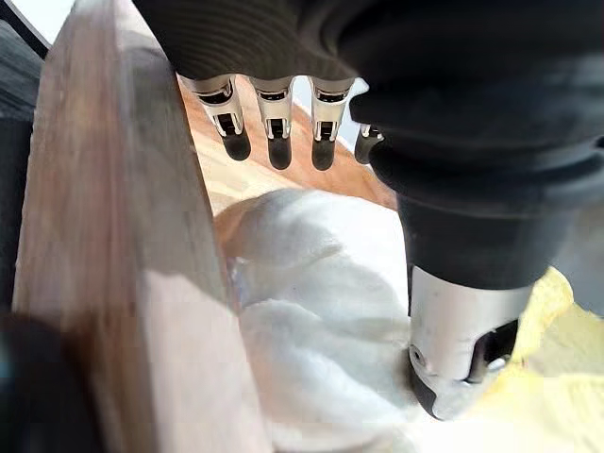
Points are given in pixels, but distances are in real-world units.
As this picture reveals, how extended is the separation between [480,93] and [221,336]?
0.199 feet

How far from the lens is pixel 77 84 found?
0.281 ft

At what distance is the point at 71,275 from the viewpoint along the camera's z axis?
6.3 centimetres

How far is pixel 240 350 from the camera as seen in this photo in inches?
2.25

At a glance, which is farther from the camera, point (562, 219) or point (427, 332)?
point (427, 332)

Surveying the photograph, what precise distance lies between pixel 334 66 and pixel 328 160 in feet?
0.273

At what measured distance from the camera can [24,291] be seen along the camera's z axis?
3.07 inches

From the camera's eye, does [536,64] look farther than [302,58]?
No

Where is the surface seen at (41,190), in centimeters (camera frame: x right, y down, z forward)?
(-8.1, -1.4, 8.6)

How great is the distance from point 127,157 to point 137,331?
0.036 metres

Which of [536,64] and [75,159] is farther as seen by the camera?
[75,159]

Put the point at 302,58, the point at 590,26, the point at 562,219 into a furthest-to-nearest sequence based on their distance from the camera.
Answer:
1. the point at 302,58
2. the point at 562,219
3. the point at 590,26

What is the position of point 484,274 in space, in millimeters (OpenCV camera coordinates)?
(40, 9, 65)

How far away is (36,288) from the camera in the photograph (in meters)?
0.073

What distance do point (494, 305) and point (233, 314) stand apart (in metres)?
0.061

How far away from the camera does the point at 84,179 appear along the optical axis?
69 mm

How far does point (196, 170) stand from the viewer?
0.071 m

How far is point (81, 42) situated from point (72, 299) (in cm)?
8.6

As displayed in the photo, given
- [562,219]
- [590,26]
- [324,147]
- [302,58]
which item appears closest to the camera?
[590,26]

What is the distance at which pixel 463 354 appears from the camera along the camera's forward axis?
0.260 feet

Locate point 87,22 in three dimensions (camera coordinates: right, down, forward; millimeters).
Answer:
(-75, -72, 95)

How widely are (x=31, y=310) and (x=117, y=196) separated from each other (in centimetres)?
4.4

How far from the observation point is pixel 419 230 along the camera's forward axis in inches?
2.65
